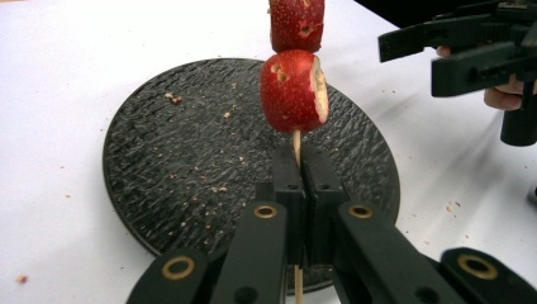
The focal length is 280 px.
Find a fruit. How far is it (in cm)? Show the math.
Pixel: (296, 15)
Endpoints: (271, 26), (323, 26)
Apparent size = 323 - 271 = 52 px
Real size: about 1.8 cm
Distance = focal length * real size / apparent size = 280 * 1.8 / 52 = 9.7 cm
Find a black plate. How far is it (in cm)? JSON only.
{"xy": [186, 160], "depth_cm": 18.9}
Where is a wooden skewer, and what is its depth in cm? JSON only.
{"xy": [296, 136], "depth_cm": 9.9}
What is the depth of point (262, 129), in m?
0.228
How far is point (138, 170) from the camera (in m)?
0.169
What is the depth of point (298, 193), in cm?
7.9
